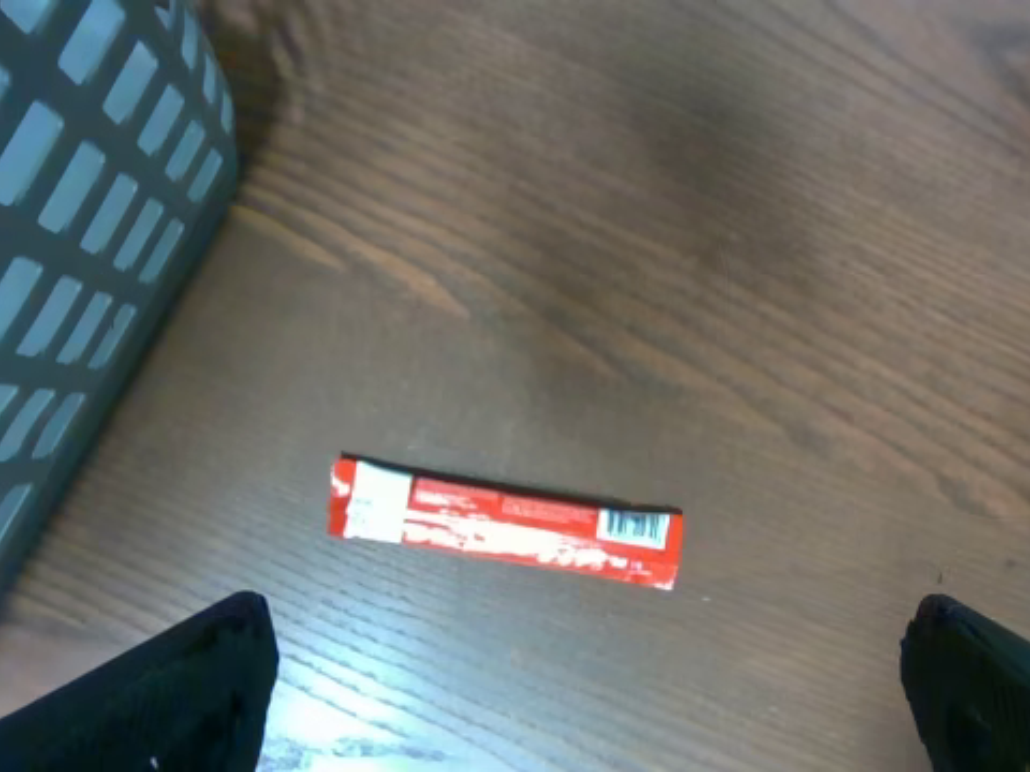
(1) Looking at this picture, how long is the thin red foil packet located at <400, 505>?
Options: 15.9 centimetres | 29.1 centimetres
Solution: 15.9 centimetres
